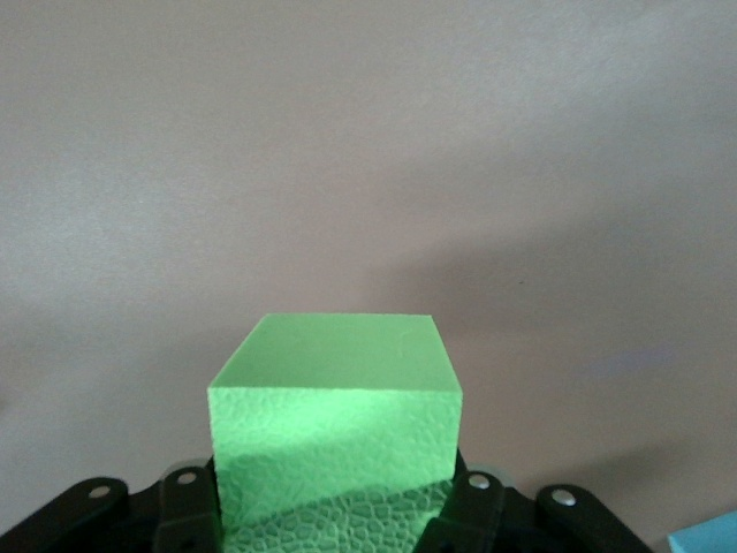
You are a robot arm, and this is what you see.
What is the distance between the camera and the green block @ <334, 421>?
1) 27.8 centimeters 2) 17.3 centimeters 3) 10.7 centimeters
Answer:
3
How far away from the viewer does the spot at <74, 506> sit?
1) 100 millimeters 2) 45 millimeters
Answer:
1
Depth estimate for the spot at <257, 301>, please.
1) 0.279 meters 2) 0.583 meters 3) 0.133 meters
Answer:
1
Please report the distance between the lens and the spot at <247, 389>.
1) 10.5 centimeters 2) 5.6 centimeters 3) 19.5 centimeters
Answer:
1
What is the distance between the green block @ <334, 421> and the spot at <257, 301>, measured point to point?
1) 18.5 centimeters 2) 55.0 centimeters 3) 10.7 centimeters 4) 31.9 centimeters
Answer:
1
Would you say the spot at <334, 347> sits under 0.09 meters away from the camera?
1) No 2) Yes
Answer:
1
